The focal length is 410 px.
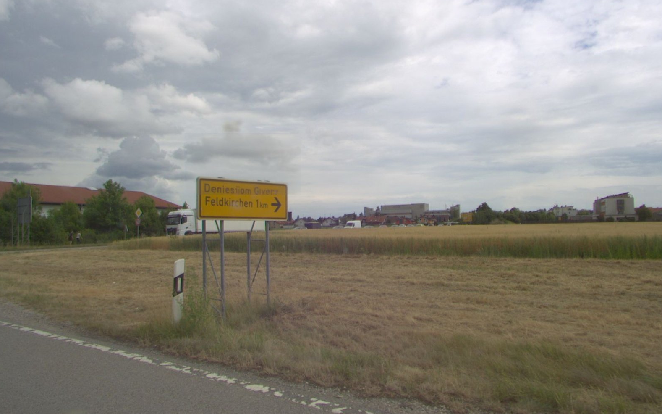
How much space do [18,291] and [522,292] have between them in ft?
38.3

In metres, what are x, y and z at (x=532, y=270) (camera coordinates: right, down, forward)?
(6.76, 2.02, 13.77)

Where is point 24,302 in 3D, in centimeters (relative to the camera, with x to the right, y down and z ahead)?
(-609, 183, 819)

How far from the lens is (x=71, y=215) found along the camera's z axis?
51154 millimetres

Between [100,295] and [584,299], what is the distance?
1083cm

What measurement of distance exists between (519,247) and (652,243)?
5013 millimetres

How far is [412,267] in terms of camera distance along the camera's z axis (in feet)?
46.1

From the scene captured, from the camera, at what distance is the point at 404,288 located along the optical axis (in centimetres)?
1048

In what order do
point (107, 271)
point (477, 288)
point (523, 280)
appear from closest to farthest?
1. point (477, 288)
2. point (523, 280)
3. point (107, 271)

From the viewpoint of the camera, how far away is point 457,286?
34.2 ft

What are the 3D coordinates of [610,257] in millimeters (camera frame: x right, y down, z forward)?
(11353, 1984, 16723)

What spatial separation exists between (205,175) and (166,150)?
71cm

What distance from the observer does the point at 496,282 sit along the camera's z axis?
35.4 feet

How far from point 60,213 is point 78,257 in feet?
121

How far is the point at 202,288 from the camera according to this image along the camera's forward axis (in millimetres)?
10940

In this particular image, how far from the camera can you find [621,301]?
8.39m

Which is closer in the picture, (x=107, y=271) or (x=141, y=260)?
(x=107, y=271)

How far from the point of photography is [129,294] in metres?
9.92

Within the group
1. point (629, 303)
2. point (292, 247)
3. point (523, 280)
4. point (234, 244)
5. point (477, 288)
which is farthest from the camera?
point (234, 244)

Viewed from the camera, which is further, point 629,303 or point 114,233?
point 114,233

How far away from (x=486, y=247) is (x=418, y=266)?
515 centimetres

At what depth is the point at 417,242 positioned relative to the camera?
20.8m

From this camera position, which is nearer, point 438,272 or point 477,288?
point 477,288
